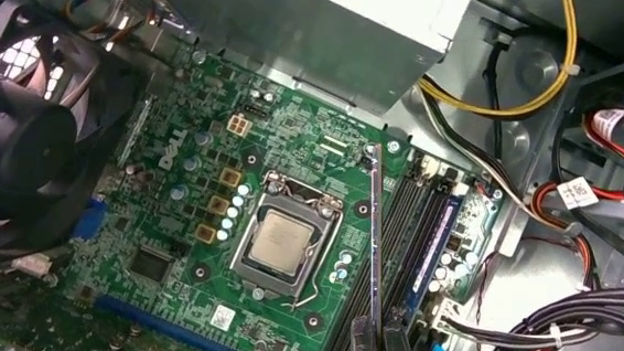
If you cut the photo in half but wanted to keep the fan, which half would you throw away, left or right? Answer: right
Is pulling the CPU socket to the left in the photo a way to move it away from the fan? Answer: no
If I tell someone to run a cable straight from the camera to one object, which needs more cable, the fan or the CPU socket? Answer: the CPU socket
